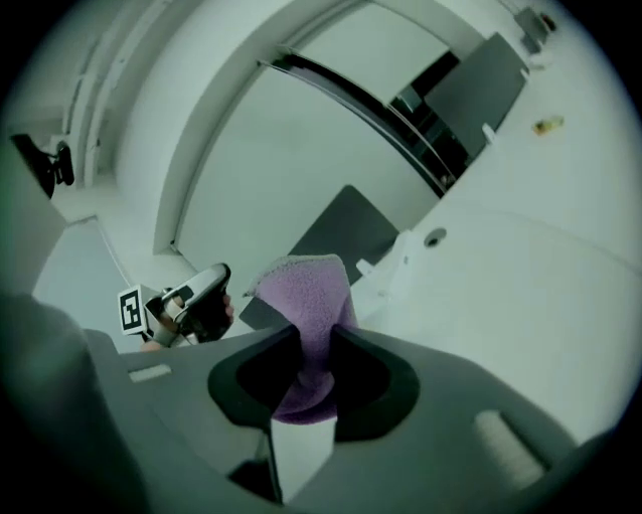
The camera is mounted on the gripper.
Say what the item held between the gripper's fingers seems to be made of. It seems to be made of soft, fuzzy fabric, like terry or microfiber.
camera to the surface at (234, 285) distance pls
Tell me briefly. 0.906m or so.
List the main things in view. Gripper, purple cloth, hand-held device, square marker, grey panels, white surfaces
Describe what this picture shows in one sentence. A gripper with black fingers holds a purple cloth in a mostly white room, with another hand-held device bearing a black-and-white marker nearby.
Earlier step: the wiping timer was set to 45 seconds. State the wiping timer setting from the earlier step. 45 seconds
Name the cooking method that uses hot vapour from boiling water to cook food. Steaming
